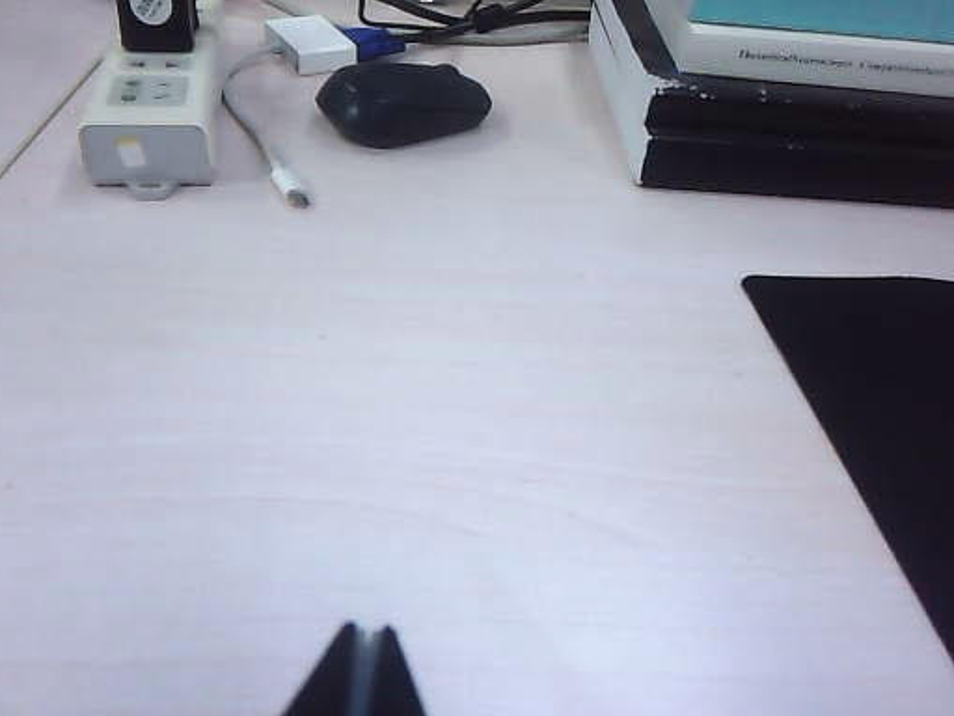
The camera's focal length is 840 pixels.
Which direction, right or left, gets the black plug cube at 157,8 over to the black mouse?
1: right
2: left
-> 1
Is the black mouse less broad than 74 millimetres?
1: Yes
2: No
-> 1
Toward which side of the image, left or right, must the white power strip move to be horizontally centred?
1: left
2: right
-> 2
